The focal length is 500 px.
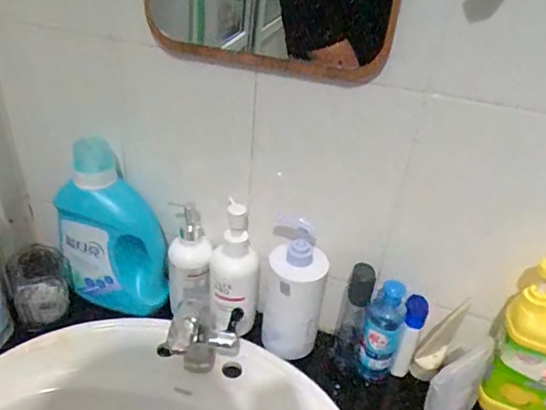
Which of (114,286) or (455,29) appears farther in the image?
(114,286)

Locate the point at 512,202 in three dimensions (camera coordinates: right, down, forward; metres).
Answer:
(0.287, -0.003, 0.611)

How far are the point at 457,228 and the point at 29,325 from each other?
63.4 cm

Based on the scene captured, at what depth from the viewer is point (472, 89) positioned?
0.547m

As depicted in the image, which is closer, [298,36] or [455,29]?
[455,29]

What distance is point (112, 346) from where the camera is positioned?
0.720 metres

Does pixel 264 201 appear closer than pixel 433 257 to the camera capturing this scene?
No

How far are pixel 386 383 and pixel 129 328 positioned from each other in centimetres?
38.8

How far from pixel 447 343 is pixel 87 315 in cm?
53.5

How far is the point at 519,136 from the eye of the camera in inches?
22.11

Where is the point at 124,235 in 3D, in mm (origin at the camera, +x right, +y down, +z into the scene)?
(-221, 45, 740)

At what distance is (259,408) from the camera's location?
0.670m

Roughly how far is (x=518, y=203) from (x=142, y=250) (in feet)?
1.710

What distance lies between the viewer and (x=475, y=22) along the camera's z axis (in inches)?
19.75

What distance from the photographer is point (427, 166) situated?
62.7 cm

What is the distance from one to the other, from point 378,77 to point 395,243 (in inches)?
9.48

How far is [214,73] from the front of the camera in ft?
2.128

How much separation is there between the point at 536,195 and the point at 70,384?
640mm

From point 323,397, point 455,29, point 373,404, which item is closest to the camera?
point 455,29

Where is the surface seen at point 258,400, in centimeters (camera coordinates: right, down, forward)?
(-2.0, 26.3, 67.6)

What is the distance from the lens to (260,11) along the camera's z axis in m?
1.753

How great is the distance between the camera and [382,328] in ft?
2.259

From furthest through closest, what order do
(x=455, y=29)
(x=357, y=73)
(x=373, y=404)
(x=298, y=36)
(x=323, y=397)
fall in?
(x=298, y=36)
(x=373, y=404)
(x=323, y=397)
(x=357, y=73)
(x=455, y=29)
